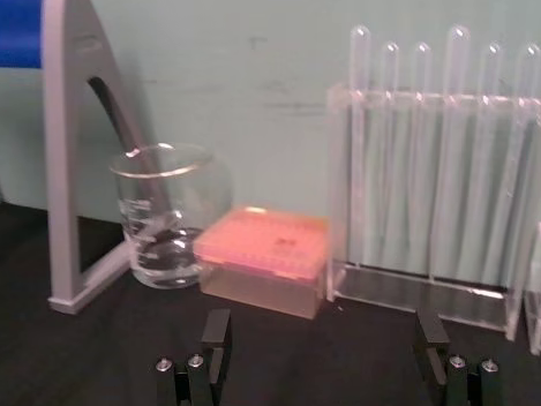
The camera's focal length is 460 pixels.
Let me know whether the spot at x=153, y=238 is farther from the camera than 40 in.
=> no
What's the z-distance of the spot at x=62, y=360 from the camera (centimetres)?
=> Close to 36.2 cm.
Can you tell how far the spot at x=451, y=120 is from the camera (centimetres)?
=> Depth: 35.6 cm.
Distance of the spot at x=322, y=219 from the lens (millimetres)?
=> It's about 435 mm away.
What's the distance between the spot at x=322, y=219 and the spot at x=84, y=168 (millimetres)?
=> Just about 306 mm.
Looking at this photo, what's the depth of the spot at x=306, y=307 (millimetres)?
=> About 384 mm from the camera.
